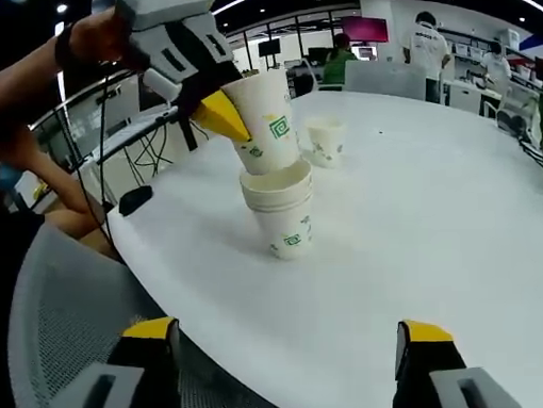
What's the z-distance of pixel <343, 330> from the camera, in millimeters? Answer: 183 mm
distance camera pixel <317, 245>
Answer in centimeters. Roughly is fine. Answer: 28 cm
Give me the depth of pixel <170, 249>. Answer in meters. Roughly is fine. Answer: 0.33 m
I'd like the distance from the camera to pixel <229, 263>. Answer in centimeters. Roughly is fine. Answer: 28 cm
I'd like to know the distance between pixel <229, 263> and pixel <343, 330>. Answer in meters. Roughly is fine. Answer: 0.17 m
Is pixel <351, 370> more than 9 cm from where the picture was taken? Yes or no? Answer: yes
